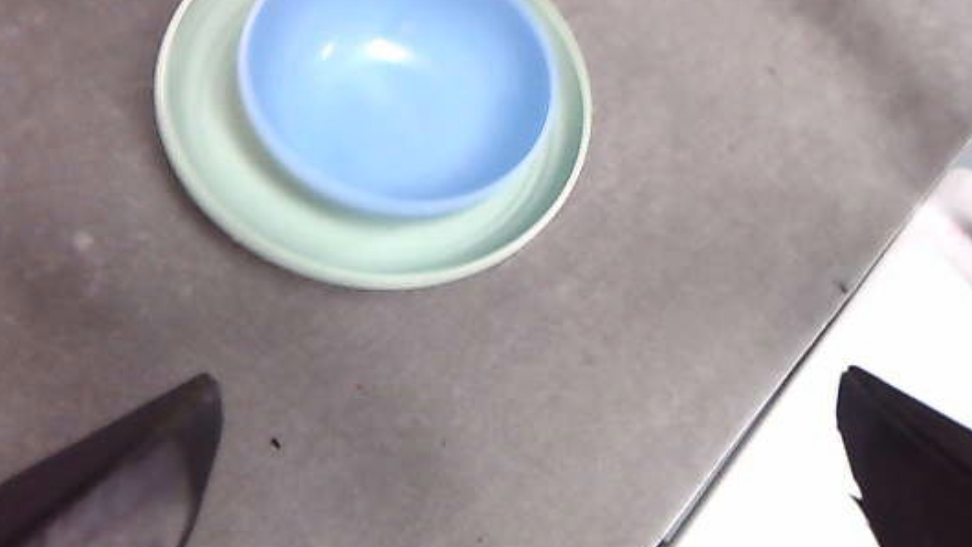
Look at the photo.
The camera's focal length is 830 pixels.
Prompt: find the forward offset of the green plate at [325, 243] from the fingertips along the gripper's pointing direction
Response: 264 mm.

Prompt: Is the blue bowl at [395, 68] still farther away than 800 mm along the line the tool tip is pointing?
Response: No.

